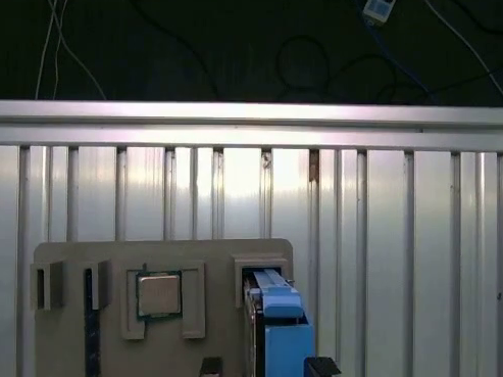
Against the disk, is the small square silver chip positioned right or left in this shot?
left
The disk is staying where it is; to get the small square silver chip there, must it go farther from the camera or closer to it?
closer
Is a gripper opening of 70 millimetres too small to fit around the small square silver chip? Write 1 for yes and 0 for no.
0
